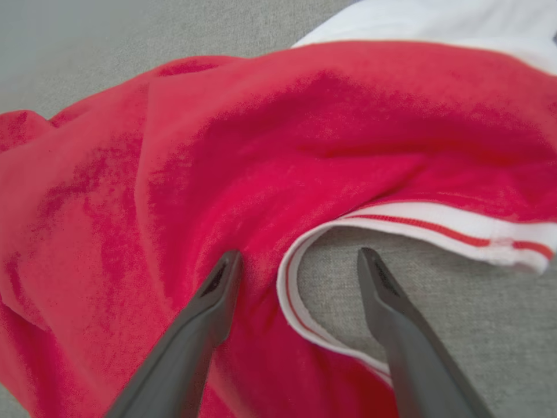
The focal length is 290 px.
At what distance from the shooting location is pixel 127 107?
11.7 centimetres

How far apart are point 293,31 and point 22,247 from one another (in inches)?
7.06

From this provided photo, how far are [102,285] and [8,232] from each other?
55 mm

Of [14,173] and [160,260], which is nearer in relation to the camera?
[160,260]

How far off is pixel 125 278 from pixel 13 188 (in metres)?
0.074

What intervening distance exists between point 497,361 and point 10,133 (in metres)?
0.278

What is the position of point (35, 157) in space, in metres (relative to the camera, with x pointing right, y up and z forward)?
(-0.112, 0.024, 0.136)

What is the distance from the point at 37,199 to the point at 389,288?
146 millimetres

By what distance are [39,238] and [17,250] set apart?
0.048 ft

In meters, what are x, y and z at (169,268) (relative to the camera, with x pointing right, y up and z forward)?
(-0.038, -0.021, 0.104)

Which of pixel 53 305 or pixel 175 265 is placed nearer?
pixel 175 265

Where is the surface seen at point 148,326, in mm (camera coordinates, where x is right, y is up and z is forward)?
(-51, -47, 116)

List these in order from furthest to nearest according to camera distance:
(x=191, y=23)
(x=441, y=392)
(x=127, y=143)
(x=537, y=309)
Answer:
(x=191, y=23) > (x=127, y=143) > (x=537, y=309) > (x=441, y=392)

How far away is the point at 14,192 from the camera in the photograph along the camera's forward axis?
136 millimetres

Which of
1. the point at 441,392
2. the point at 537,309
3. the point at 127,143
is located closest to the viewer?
the point at 441,392

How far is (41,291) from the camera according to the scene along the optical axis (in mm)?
132

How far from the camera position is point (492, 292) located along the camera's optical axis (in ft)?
0.286

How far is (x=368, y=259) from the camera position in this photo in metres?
0.091

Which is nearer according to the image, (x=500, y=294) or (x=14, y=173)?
(x=500, y=294)

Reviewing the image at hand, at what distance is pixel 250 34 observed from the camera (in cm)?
18.4

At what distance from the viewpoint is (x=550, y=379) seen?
0.075 m

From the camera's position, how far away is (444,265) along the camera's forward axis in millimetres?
93

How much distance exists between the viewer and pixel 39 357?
0.477 ft
